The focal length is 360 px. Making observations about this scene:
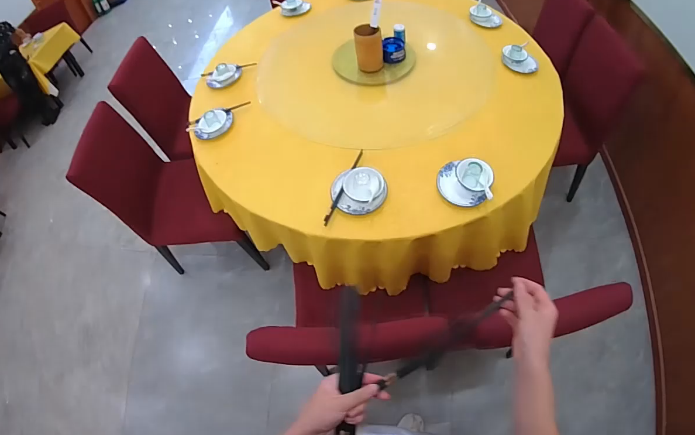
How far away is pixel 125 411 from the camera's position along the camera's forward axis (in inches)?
55.45

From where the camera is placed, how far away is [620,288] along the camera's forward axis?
1.940ft

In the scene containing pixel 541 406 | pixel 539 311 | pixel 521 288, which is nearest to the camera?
pixel 541 406

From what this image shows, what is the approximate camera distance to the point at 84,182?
108.6 cm

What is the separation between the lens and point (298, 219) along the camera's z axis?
101.5 cm

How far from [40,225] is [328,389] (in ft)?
9.93

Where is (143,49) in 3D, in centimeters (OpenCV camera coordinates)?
(-100.4, -81.0, 141.7)

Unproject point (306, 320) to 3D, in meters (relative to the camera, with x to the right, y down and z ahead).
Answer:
(-0.139, 0.364, 1.229)

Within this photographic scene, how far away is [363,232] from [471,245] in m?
0.36

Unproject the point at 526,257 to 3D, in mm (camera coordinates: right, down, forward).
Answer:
(661, 159, 1207)

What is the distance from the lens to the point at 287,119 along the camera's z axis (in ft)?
4.05

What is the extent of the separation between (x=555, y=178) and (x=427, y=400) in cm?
138.7

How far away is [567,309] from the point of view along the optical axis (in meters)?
0.59

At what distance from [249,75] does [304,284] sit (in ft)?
2.93

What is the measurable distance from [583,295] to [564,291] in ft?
3.73

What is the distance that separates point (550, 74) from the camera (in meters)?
1.22

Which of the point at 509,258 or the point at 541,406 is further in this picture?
the point at 509,258

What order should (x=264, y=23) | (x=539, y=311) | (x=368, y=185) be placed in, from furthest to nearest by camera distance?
1. (x=264, y=23)
2. (x=368, y=185)
3. (x=539, y=311)

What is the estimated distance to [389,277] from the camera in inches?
44.57

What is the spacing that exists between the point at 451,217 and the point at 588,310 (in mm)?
478

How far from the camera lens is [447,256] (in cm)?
110.5

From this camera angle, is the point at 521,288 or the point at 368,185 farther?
the point at 368,185

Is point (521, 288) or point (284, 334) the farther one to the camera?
point (284, 334)
